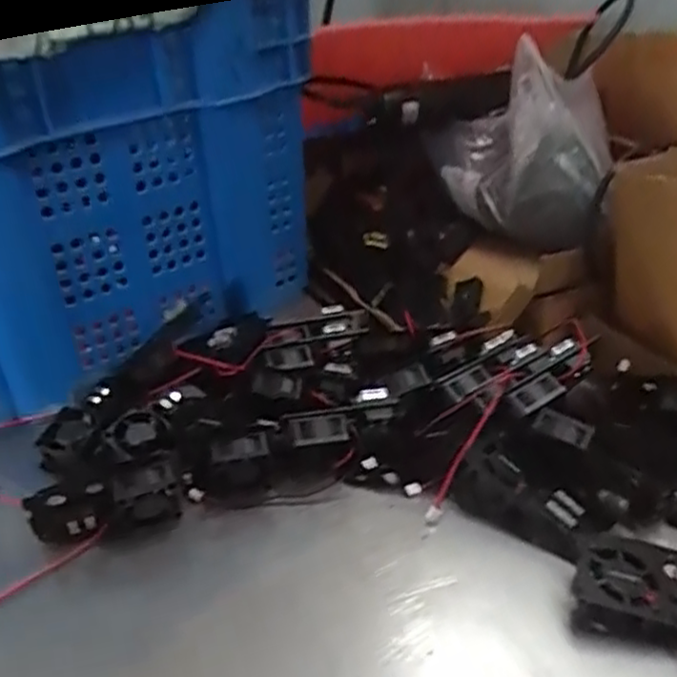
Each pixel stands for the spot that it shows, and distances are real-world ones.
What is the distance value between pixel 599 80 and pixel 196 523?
1.673ft

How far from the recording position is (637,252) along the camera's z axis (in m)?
0.526

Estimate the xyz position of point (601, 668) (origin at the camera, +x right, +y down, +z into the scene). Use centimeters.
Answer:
(13.9, 17.4, 37.9)

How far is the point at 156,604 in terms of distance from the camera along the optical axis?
17.97 inches

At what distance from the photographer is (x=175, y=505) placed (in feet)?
1.554

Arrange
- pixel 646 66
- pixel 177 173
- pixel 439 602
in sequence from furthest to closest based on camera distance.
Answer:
1. pixel 646 66
2. pixel 177 173
3. pixel 439 602

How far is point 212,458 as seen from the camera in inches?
18.37

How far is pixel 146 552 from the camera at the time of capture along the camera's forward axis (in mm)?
465

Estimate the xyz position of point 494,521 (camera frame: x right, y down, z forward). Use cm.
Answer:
(9.8, 11.5, 45.2)

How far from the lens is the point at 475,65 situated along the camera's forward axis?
626mm

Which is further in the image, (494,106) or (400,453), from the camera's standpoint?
(494,106)

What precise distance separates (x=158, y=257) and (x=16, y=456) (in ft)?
0.637

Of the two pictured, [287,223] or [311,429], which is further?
[287,223]

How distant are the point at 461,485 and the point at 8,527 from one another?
1.243 feet

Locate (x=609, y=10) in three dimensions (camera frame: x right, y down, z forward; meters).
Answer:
(0.236, -0.285, 0.624)

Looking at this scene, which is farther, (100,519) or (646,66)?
(646,66)

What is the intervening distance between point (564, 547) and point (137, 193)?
0.384 metres

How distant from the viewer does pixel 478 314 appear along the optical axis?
22.94 inches

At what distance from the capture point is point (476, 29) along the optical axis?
23.35 inches

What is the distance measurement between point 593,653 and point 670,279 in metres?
0.254

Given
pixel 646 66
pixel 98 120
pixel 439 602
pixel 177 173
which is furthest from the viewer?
pixel 646 66

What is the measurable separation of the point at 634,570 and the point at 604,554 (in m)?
0.018

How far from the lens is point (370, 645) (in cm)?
39.6
